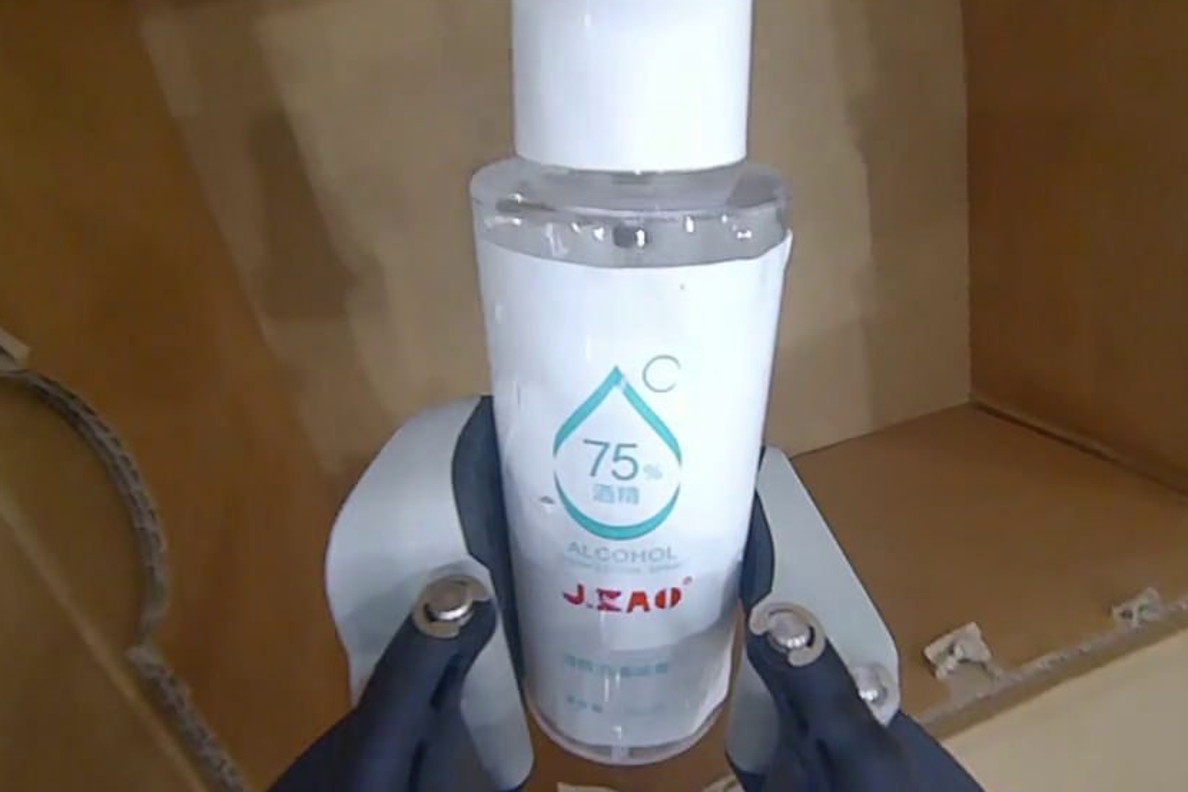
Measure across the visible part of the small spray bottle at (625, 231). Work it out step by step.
True span ≈ 4.0 cm
Edge pixels: (476, 244), (787, 217)
Span in pixels = √((787 - 476)² + (244 - 217)²) = 312 px
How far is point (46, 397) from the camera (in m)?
0.110
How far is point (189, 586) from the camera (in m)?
0.134
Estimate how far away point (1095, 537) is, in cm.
22.0
